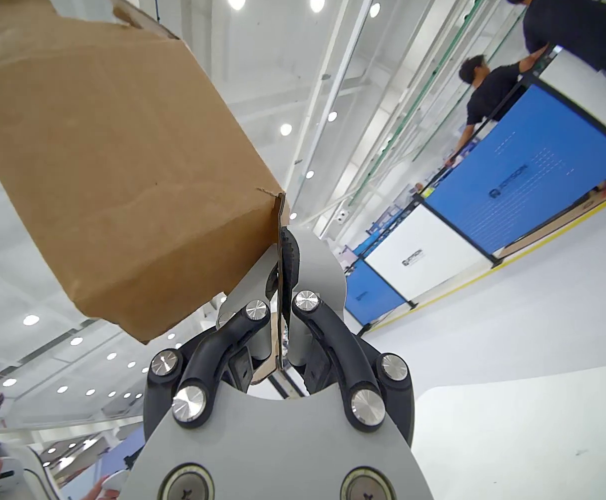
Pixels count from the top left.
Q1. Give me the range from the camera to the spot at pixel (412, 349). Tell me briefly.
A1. Approximately 8.6ft.

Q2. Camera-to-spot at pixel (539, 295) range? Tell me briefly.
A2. That's 5.5ft.

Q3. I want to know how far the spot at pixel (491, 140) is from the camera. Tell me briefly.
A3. About 7.1ft.

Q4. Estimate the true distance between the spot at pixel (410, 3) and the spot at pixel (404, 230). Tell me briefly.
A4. Roughly 14.9ft.

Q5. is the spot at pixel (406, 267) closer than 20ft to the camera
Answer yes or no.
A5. yes

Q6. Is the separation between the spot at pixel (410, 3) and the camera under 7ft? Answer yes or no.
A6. no

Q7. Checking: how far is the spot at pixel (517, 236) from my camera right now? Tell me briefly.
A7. The spot at pixel (517, 236) sits about 7.9ft away.

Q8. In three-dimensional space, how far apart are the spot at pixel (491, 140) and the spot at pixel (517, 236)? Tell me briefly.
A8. My estimate is 3.2ft.

